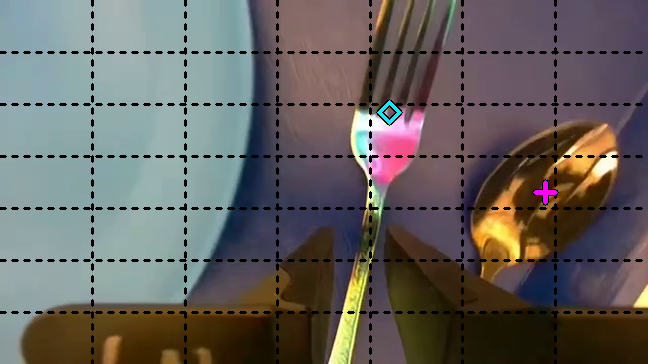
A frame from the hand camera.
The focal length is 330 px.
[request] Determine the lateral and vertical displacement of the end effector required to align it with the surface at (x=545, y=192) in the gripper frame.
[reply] Right 6.4 cm, up 1.5 cm.
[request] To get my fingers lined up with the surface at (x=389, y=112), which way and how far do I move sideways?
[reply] Right 1.3 cm.
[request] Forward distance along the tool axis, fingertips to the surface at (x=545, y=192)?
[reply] Around 0.8 cm.
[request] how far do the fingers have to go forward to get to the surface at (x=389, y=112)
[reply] Around 2.8 cm.
